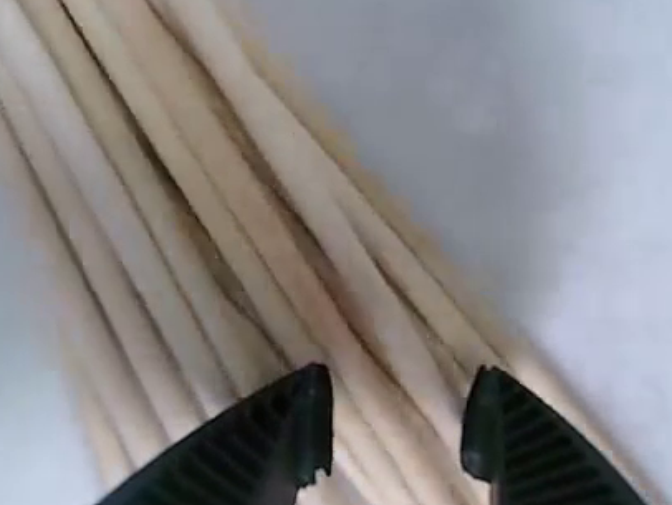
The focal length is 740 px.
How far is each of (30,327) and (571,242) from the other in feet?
0.317

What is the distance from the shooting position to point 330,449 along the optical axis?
12.5 cm

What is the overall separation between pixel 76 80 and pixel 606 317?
0.103 meters

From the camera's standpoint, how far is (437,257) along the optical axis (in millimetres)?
134

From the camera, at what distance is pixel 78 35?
0.125 meters

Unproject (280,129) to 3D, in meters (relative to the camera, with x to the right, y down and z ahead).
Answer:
(-0.009, -0.021, 0.126)

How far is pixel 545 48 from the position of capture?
0.426 ft

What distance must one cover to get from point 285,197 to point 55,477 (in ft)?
0.210

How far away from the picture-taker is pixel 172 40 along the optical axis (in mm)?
125

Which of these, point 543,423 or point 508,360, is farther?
point 508,360

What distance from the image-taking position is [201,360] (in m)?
0.132

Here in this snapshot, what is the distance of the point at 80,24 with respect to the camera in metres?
0.124

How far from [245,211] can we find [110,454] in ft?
0.163

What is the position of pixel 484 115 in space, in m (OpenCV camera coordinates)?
(0.026, -0.024, 0.131)

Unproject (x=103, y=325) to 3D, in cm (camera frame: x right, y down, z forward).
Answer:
(-4.0, 1.3, 13.0)

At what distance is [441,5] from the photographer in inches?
4.99

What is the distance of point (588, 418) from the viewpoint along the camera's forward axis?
0.142 metres

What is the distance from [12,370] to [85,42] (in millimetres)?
56
